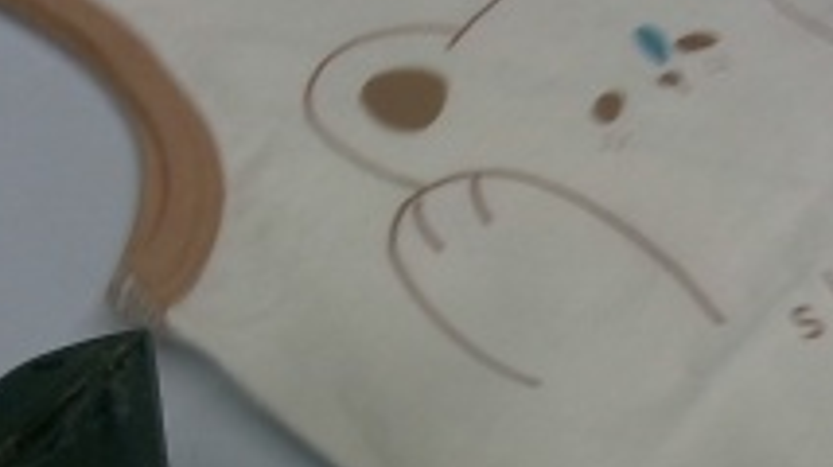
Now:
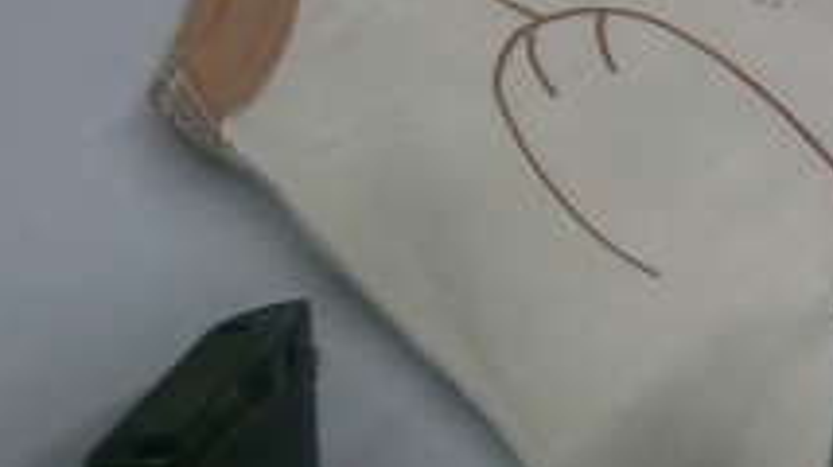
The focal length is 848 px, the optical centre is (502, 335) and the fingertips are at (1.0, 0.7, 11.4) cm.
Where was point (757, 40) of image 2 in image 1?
[605, 180]
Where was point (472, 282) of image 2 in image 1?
[384, 412]
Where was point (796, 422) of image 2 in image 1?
out of view
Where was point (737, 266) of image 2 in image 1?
[604, 368]
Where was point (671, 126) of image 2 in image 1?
[539, 261]
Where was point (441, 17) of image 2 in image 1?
[342, 199]
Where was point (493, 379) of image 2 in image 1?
out of view
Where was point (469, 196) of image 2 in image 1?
[375, 342]
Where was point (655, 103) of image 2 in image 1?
[525, 243]
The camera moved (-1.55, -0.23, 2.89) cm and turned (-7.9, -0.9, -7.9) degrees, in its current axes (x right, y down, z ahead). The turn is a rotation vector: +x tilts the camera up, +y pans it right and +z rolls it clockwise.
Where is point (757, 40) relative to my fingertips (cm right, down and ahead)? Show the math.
In image 1: (605, 180)
Lens distortion: small
With the camera's turn undone = (605, 180) rotated by (7.9, 0.9, 7.9) degrees = (652, 73)
Parallax in x = 652 - 757 = -105 px
Pixels from centre = 652 - 502 = 150 px
Depth = (focal length * move right - pixels from centre * move ahead) / parallax = (848 * (-1.55) - 150 * 2.89) / (-105) = (-1314.4 - 433.5) / (-105) = -1747.9 / (-105) = 16.6 cm
Right of the camera = (x - centre x) * depth / focal length = (757 - 502) * 16.6 / 848 = 5.0 cm
Down from the camera = (y - centre y) * depth / focal length = (40 - 335) * 16.6 / 848 = -5.8 cm
Offset = (right, down, depth) - fingertips = (5.0, -5.8, 16.6) - (1.0, 0.7, 11.4) = (4.0, -6.5, 5.2) cm
Would closing now pinch that exact spot? no
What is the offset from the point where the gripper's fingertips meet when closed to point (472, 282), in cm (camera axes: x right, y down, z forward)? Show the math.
In image 1: (384, 412)
Lens distortion: small
With the camera's turn undone = (384, 412) rotated by (7.9, 0.9, 7.9) degrees = (396, 279)
Parallax in x = 396 - 472 = -76 px
Pixels from centre = 396 - 502 = -106 px
Depth = (focal length * move right - pixels from centre * move ahead) / parallax = (848 * (-1.55) - (-106) * 2.89) / (-76) = (-1314.4 - (-306.34)) / (-76) = -1008.06 / (-76) = 13.3 cm
Right of the camera = (x - centre x) * depth / focal length = (472 - 502) * 13.3 / 848 = -0.5 cm
Down from the camera = (y - centre y) * depth / focal length = (282 - 335) * 13.3 / 848 = -0.8 cm
Offset = (right, down, depth) - fingertips = (-0.5, -0.8, 13.3) - (1.0, 0.7, 11.4) = (-1.5, -1.5, 1.9) cm
Would closing now pinch that exact spot? no
